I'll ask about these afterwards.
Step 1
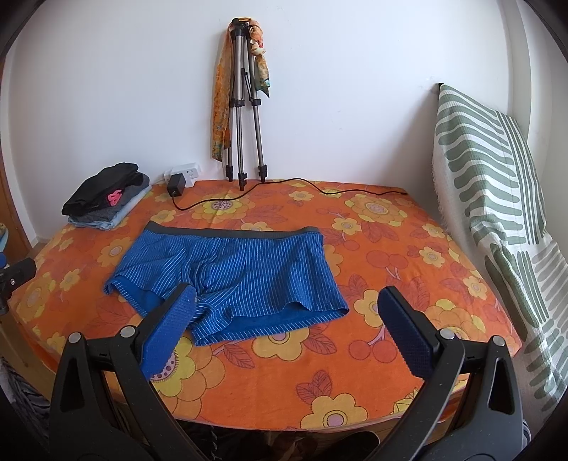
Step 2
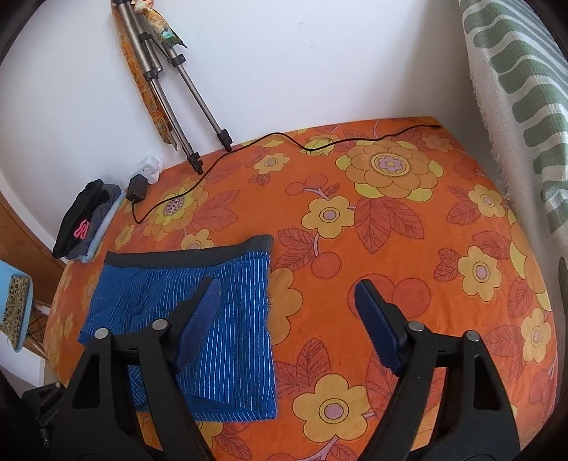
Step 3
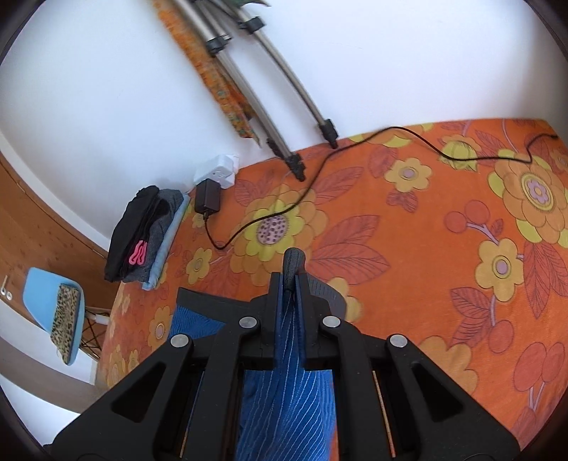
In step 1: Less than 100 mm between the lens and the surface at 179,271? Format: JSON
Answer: {"estimate": false}
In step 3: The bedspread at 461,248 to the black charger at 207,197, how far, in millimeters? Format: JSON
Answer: {"estimate_mm": 420}
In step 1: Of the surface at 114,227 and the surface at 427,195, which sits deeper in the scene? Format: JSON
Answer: {"estimate": "surface at 427,195"}
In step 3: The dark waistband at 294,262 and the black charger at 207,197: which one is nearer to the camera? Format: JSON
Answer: {"estimate": "dark waistband"}
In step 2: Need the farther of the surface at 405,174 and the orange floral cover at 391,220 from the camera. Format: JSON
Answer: {"estimate": "surface at 405,174"}
